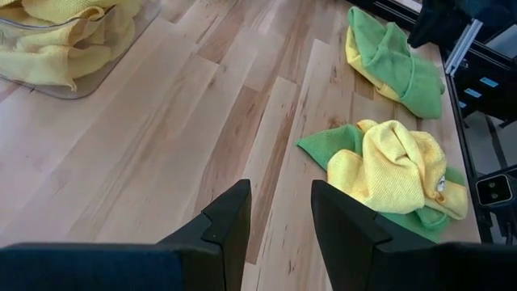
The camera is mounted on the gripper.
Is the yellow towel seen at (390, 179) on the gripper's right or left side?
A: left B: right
B
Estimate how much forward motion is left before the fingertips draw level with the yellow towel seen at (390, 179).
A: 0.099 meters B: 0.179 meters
B
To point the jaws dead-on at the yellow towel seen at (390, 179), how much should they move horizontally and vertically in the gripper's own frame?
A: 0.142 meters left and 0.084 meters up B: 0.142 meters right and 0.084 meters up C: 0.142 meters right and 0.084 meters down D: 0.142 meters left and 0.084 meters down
C
